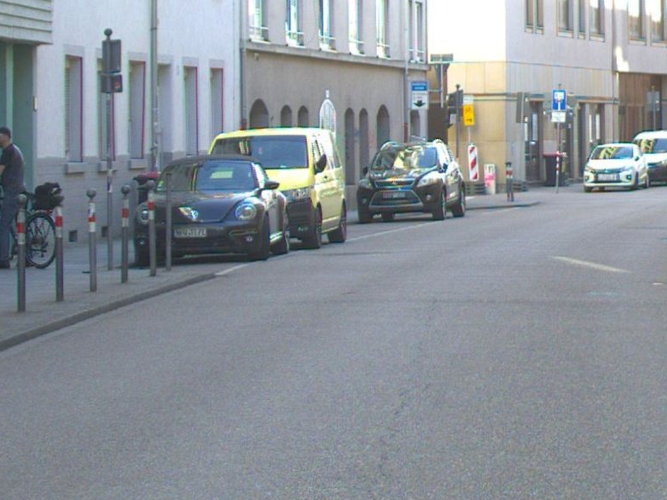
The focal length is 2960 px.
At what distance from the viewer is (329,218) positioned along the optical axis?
149ft

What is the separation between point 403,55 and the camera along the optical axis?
7164 cm

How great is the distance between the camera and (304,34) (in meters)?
61.4

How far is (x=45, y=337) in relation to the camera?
24.8 meters

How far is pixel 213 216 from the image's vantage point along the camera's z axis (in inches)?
1584

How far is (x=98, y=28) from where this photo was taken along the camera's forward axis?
45.0 metres

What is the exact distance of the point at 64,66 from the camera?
42.8m
